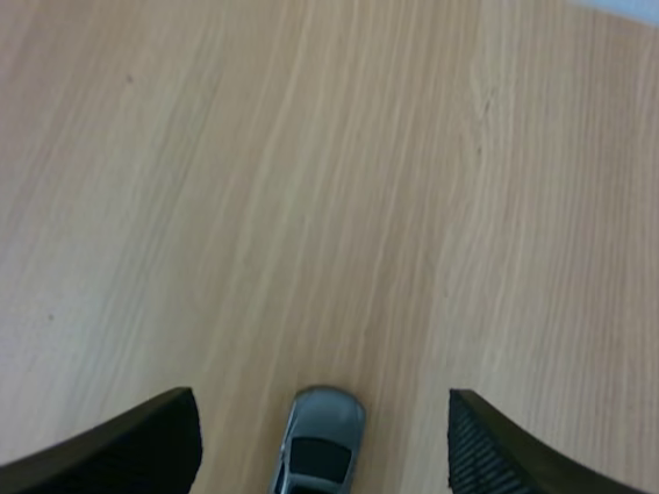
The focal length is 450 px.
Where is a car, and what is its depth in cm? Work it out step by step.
Pixel: (321, 444)
Edges: (276, 468), (350, 487)
Size in the image = √((350 − 276)² + (487 − 468)²) = 76 px
Real size ≈ 2.5 cm
Distance from the camera = focal length × real size ÷ size in the image = 450 × 2.5 ÷ 76 = 14.8 cm
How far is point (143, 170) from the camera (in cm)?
17.5
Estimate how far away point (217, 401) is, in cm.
16.1
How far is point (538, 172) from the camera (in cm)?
19.9
